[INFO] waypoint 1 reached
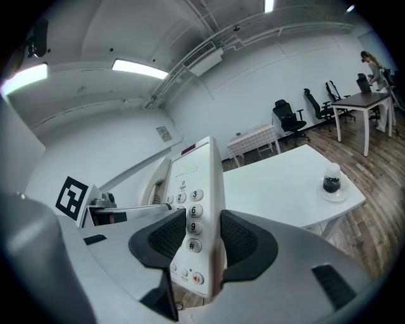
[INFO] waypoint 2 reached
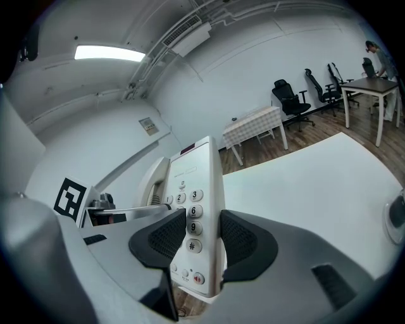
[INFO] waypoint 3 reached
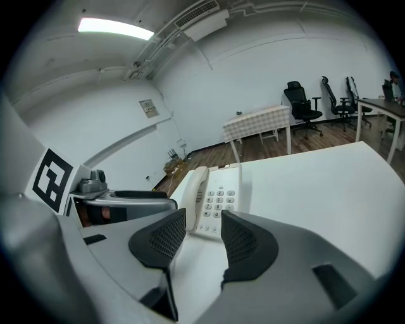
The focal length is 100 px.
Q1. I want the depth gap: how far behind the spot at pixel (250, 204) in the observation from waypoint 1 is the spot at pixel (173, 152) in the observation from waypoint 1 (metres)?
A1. Measured from the camera, the spot at pixel (173, 152) in the observation from waypoint 1 sits behind the spot at pixel (250, 204) in the observation from waypoint 1 by 2.73 metres.

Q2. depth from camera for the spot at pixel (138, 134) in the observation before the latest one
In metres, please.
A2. Along the camera's viewing axis, the spot at pixel (138, 134) in the observation before the latest one is 2.21 metres out.

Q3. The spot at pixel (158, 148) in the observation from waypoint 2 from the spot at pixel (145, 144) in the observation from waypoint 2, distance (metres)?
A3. The estimated distance from the spot at pixel (145, 144) in the observation from waypoint 2 to the spot at pixel (158, 148) in the observation from waypoint 2 is 0.42 metres.

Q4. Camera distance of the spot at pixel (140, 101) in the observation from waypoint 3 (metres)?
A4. The spot at pixel (140, 101) in the observation from waypoint 3 lies at roughly 2.07 metres from the camera.

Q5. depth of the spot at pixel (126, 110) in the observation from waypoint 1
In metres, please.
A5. The camera sees the spot at pixel (126, 110) in the observation from waypoint 1 at a depth of 2.16 metres.

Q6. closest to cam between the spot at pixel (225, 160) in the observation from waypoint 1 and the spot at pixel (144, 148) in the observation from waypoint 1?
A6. From the camera's viewpoint, the closer of the spot at pixel (225, 160) in the observation from waypoint 1 and the spot at pixel (144, 148) in the observation from waypoint 1 is the spot at pixel (144, 148) in the observation from waypoint 1.

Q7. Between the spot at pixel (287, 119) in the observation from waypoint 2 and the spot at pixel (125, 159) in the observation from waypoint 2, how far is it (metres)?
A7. As the crow flies, the spot at pixel (125, 159) in the observation from waypoint 2 to the spot at pixel (287, 119) in the observation from waypoint 2 is 4.08 metres.

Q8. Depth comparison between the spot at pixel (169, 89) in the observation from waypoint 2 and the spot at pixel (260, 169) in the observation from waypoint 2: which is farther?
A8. Of the spot at pixel (169, 89) in the observation from waypoint 2 and the spot at pixel (260, 169) in the observation from waypoint 2, the more distant from the viewpoint is the spot at pixel (169, 89) in the observation from waypoint 2.

